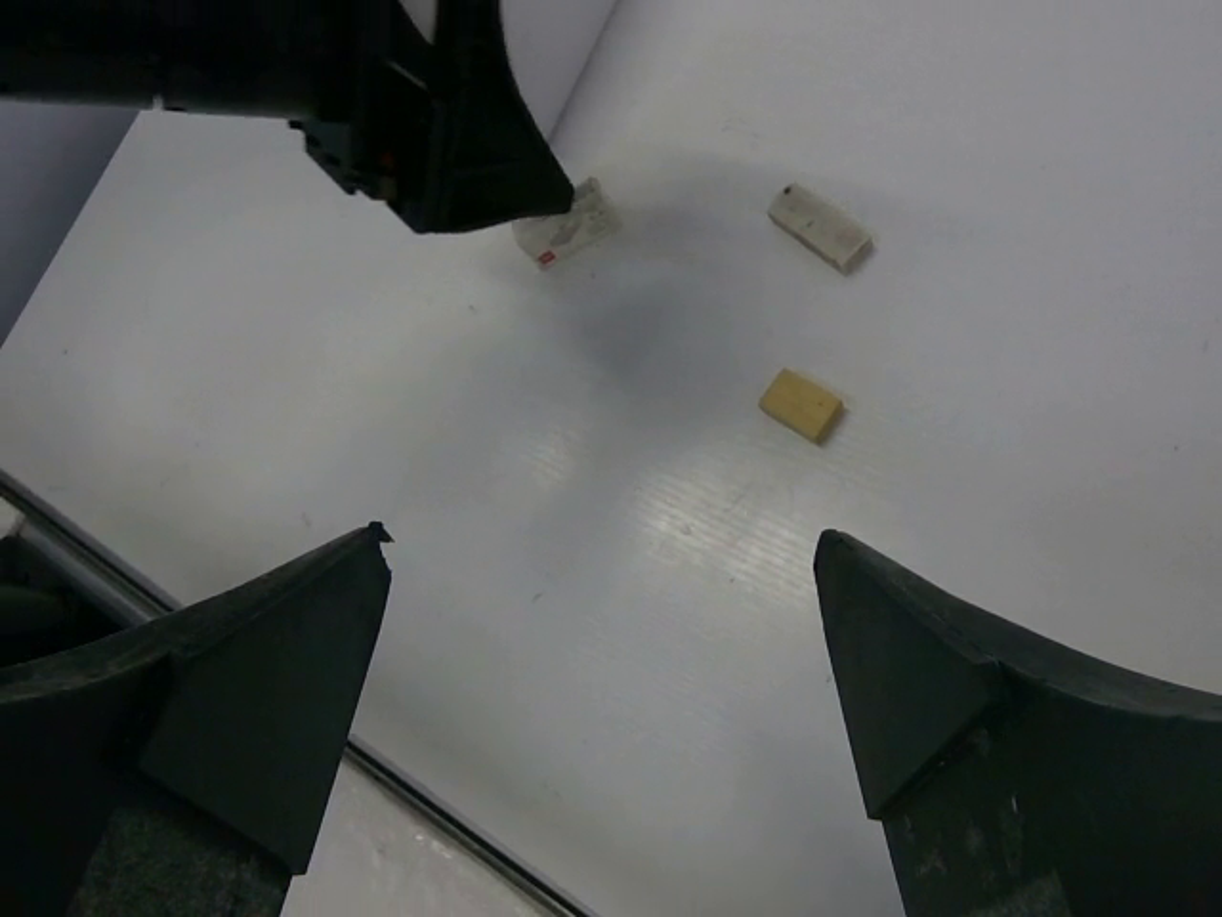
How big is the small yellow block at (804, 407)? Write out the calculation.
Physical size ≈ 3.4 cm
Edge pixels: (770, 386), (833, 424)
Size in the image = √((833 − 770)² + (424 − 386)²) = 74 px
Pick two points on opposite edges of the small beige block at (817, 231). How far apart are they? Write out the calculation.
Physical size ≈ 2.3 cm
Edge pixels: (808, 245), (836, 207)
Size in the image = √((836 − 808)² + (245 − 207)²) = 47 px
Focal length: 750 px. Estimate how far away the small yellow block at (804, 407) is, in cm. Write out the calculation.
Distance = focal length × physical size ÷ size in the image = 750 × 3.4 ÷ 74 = 34.5 cm
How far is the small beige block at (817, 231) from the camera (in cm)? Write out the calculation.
Distance = focal length × physical size ÷ size in the image = 750 × 2.3 ÷ 47 = 36.7 cm
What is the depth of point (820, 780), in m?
0.307
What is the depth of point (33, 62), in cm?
20.7
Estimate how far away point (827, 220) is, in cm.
36.6
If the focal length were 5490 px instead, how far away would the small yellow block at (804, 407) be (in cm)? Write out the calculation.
Distance = focal length × physical size ÷ size in the image = 5490 × 3.4 ÷ 74 = 252.2 cm
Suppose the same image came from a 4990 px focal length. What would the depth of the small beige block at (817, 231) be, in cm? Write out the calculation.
Distance = focal length × physical size ÷ size in the image = 4990 × 2.3 ÷ 47 = 244.2 cm
